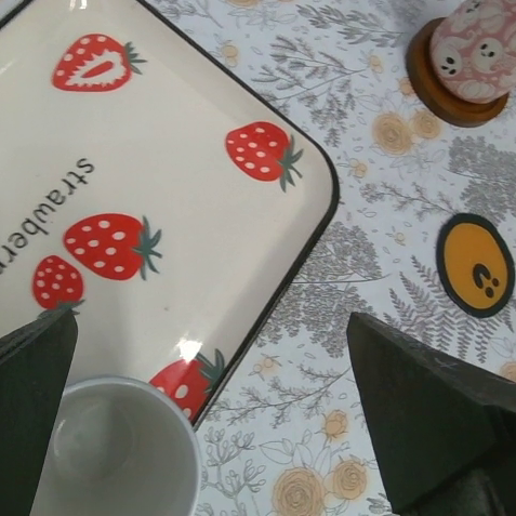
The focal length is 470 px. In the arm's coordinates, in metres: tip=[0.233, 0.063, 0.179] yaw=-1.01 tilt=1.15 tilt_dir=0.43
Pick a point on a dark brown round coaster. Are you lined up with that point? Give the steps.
Dark brown round coaster: at (428, 86)
Where the gripper would land if it went straight down: (144, 356)
Offset right in the picture ≈ 0.243 m
Offset up in the picture ≈ 0.241 m
Picture right, in the arm's axes = (cos(yaw), sin(yaw)) = (cos(-1.01), sin(-1.01)) = (0.532, -0.847)
Picture up, in the arm's axes = (-sin(yaw), cos(yaw)) = (0.847, 0.532)
Move = offset right * picture right + offset up * picture up = 0.243 * (0.532, -0.847) + 0.241 * (0.847, 0.532) = (0.333, -0.078) m
Target = tip + move = (0.233, 0.063) + (0.333, -0.078) = (0.566, -0.015) m
Distance to move = sqrt(0.333^2 + (-0.078)^2) = 0.342 m
Lined up (within 0.02 m)? 0.342 >= 0.02, so no
